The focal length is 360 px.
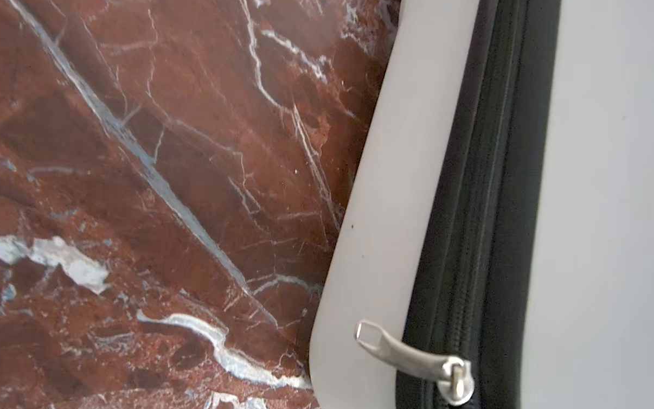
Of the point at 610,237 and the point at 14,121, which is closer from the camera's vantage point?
the point at 610,237

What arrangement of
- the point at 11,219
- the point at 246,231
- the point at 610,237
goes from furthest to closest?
the point at 246,231 → the point at 11,219 → the point at 610,237

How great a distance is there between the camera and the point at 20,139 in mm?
148

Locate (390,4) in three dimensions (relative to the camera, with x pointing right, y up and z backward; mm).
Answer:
(53, 161, -348)

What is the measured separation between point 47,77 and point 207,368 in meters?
0.147

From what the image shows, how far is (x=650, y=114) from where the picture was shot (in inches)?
4.89

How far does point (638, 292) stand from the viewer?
10.7cm

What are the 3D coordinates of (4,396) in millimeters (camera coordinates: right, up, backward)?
(-125, -69, -123)

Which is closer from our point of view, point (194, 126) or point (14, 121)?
point (14, 121)

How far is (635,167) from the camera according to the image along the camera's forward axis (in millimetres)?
120

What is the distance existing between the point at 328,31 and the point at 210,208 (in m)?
0.165

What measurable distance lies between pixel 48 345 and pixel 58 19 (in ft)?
0.452

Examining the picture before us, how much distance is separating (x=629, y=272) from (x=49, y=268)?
20.5cm

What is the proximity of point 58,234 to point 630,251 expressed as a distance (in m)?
0.206

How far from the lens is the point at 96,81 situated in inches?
6.81

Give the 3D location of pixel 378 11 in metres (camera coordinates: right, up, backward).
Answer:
(0.041, 0.150, -0.336)

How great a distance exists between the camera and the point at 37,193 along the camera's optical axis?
0.482 ft

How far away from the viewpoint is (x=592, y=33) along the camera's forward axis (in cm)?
14.9

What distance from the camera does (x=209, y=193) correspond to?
0.198 meters

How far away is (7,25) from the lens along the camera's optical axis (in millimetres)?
155

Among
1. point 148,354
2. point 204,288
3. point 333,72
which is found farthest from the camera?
point 333,72

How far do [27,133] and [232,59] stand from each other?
117 millimetres

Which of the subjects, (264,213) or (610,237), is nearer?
(610,237)
